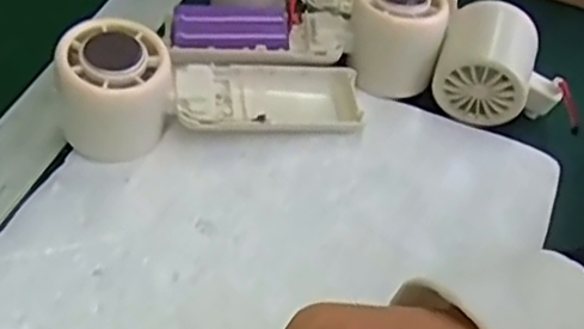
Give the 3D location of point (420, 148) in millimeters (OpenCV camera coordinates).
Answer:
(74, -9, 432)

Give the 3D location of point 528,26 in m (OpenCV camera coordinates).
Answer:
(0.141, -0.082, 0.449)

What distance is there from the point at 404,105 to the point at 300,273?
0.447 feet

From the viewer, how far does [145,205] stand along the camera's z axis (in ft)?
1.280

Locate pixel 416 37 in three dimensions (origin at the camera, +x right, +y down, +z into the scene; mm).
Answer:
(71, -73, 434)

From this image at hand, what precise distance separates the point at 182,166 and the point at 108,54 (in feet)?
0.228

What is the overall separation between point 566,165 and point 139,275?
24.9cm

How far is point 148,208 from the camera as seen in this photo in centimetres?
38.9

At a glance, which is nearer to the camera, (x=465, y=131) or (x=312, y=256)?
(x=312, y=256)

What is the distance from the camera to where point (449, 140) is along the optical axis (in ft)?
1.451

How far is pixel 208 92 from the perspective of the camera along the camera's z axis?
418 mm

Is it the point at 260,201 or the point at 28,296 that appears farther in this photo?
the point at 260,201

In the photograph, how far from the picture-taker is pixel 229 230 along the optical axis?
0.384 meters

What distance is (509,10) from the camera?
0.443m

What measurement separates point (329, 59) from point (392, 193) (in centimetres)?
9.1

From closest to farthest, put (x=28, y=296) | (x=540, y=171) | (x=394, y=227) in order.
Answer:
(x=28, y=296)
(x=394, y=227)
(x=540, y=171)

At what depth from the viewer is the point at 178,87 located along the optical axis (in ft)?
1.330

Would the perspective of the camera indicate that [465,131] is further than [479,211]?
Yes

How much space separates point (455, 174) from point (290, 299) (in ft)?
0.411

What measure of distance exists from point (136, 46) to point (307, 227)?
0.417 feet

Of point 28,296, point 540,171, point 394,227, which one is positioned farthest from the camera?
point 540,171

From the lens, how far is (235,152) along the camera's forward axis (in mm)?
417

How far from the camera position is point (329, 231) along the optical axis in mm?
388
